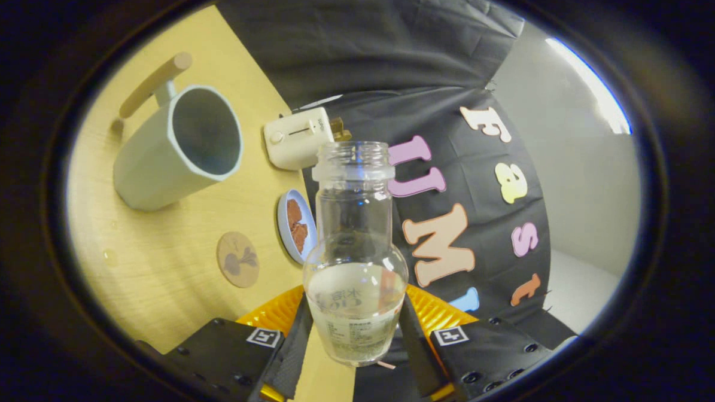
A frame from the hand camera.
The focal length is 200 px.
Report the depth value at the spot at (x=469, y=98). Answer in cm. No need to be exact. Write numbers in words. Ninety-two centimetres
Give the depth of the spot at (x=391, y=273) relative to the camera. Answer in cm. No need to be exact. Write numbers in words. Nine centimetres
camera to the spot at (x=447, y=329) distance pls
Answer in cm. No need to be exact. Write numbers in words. Six centimetres
